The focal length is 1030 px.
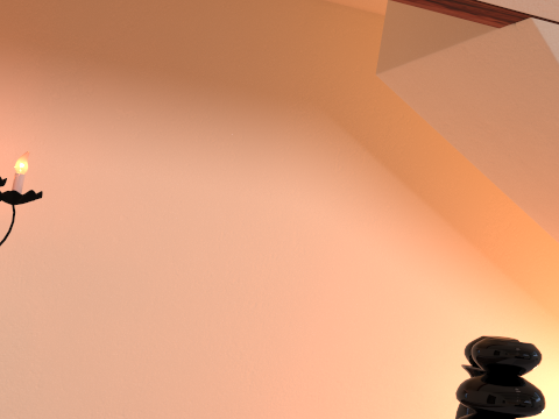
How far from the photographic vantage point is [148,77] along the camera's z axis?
3.32 metres

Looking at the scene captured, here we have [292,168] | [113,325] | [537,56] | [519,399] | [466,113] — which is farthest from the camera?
[292,168]

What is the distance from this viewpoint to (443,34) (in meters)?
2.62

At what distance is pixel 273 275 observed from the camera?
135 inches

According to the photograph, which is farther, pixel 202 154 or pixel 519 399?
pixel 202 154

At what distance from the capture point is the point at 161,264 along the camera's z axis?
3.30 meters

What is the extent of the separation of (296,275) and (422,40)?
3.40 feet

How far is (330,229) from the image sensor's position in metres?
3.50

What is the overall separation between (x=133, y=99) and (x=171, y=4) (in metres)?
0.34

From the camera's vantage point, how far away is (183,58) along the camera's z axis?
336 cm

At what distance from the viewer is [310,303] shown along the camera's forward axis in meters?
3.47

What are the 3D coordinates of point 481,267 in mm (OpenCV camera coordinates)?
(727, 208, 3693)

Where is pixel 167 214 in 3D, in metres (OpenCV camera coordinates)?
(-0.36, 0.02, 3.31)

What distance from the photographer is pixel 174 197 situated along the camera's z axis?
3.32 metres

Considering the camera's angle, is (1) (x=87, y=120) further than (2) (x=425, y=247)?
No

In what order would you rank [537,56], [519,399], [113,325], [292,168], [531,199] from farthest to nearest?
1. [292,168]
2. [113,325]
3. [531,199]
4. [537,56]
5. [519,399]

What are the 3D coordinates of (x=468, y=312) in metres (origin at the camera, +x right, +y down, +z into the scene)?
(0.68, 0.37, 3.67)

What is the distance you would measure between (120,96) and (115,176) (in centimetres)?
26

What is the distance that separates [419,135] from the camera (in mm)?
3633

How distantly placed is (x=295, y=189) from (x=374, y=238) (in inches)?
13.1

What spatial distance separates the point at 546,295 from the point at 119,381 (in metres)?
1.60

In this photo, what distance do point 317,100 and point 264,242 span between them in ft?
1.70

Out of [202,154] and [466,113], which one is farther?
[202,154]
